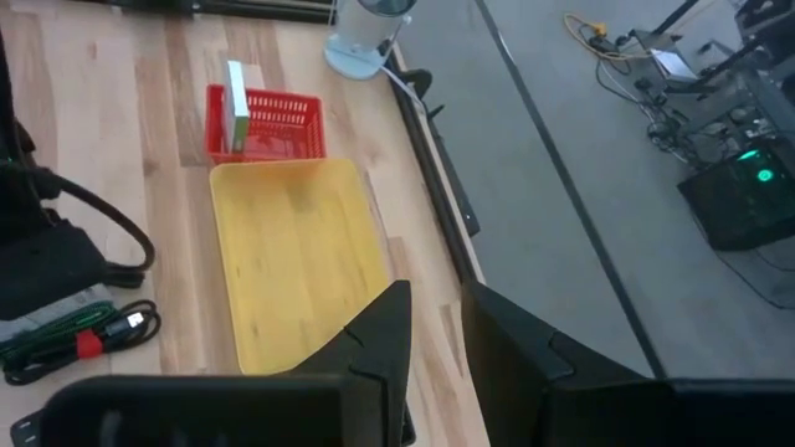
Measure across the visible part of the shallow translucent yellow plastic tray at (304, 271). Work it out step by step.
Actual size ≈ 20.4 cm
Edge pixels: (225, 272), (379, 248)
Size in pixels = √((379 - 225)² + (272 - 248)²) = 156 px
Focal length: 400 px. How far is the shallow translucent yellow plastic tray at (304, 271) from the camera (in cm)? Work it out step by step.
Depth = focal length · actual size / size in pixels = 400 · 20.4 / 156 = 52.3 cm
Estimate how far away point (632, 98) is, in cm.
270.8
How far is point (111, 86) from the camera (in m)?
0.544
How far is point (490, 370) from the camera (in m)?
0.083
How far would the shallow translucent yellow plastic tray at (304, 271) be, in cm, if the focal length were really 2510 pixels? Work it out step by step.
Depth = focal length · actual size / size in pixels = 2510 · 20.4 / 156 = 328.2 cm
